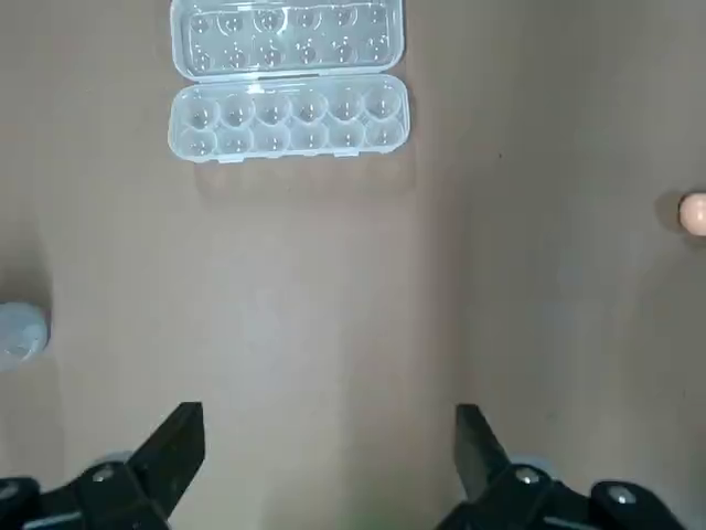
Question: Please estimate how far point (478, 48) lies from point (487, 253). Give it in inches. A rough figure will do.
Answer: roughly 11 in

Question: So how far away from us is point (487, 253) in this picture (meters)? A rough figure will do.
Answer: roughly 0.60 m

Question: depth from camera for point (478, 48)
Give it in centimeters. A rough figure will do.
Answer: roughly 57 cm

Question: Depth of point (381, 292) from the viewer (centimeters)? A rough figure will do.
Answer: roughly 61 cm

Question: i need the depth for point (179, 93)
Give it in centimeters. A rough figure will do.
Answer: roughly 57 cm

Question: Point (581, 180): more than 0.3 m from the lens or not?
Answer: yep

